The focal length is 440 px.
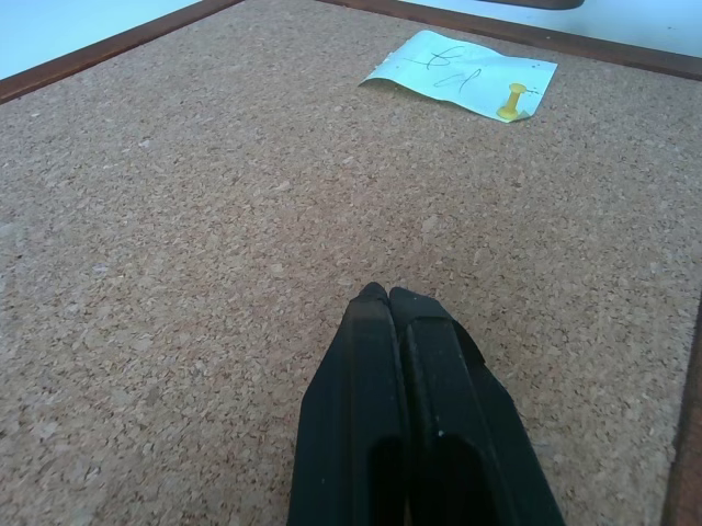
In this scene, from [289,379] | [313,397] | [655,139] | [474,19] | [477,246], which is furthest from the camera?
[474,19]

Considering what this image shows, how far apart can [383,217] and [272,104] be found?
0.08m

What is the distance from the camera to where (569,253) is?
12.0cm

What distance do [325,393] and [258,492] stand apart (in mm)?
26

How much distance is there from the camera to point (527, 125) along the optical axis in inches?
6.44

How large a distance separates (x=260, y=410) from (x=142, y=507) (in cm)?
2.7

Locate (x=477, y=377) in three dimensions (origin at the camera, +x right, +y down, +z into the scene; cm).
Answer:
(2.2, 1.9, 7.4)

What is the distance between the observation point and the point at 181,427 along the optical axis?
0.09 m

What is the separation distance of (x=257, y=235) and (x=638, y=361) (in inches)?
4.04

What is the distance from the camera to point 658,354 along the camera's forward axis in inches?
3.88

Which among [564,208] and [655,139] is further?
[655,139]

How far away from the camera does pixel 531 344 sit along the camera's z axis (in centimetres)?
10.1

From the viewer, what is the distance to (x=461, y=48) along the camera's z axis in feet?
0.67

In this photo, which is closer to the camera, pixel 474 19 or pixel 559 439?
pixel 559 439

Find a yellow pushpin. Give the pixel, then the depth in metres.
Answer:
(512, 101), 0.169 metres

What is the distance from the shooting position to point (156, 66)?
0.675 feet

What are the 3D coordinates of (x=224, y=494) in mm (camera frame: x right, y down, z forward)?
(-24, 44, 81)

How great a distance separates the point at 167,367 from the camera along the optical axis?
9.9 centimetres
